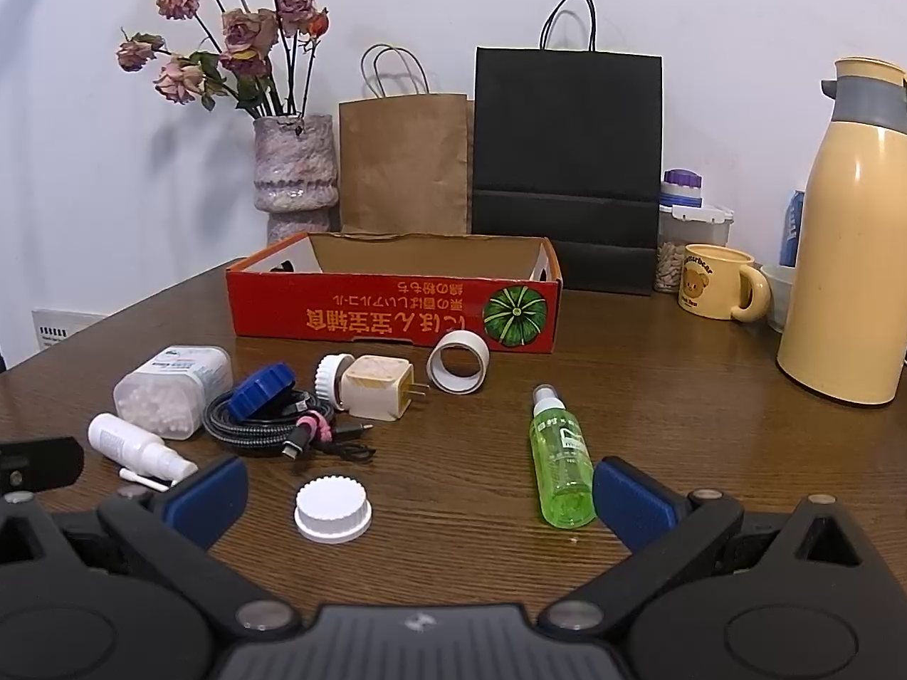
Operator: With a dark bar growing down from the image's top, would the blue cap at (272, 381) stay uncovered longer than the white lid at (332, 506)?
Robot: no
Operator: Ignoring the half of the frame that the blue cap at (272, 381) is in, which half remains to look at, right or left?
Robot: right
